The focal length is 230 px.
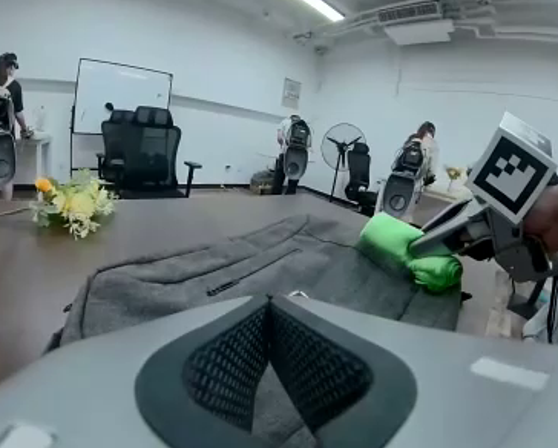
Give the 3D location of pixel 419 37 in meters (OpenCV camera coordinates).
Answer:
(2.031, -2.507, 2.313)

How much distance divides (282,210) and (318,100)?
430.0 cm

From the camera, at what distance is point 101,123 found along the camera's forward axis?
6.686 ft

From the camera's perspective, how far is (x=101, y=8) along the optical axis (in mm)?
1632

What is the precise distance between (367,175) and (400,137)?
90.1 centimetres

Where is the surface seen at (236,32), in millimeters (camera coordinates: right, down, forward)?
(-648, -2990, 2840)

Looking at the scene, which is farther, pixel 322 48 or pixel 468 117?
pixel 322 48

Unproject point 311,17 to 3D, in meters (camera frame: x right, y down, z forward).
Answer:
(0.609, -3.419, 2.928)

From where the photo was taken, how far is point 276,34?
3239 millimetres

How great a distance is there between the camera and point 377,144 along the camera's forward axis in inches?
135.87

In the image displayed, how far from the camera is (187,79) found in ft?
9.011

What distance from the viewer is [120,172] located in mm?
1413

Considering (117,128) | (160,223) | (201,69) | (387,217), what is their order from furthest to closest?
(201,69) > (117,128) > (160,223) > (387,217)

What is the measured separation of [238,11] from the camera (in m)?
2.676

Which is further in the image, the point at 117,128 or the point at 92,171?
the point at 92,171

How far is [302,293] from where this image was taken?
29.7cm

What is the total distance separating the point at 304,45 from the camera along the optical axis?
12.002ft

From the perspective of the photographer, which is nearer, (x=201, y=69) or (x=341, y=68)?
(x=201, y=69)

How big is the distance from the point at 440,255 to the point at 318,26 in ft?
13.961

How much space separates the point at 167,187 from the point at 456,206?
199.9 centimetres

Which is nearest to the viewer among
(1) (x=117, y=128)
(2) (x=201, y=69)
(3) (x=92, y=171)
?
(1) (x=117, y=128)

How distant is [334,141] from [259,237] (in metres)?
3.464

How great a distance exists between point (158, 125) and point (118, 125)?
3.215ft
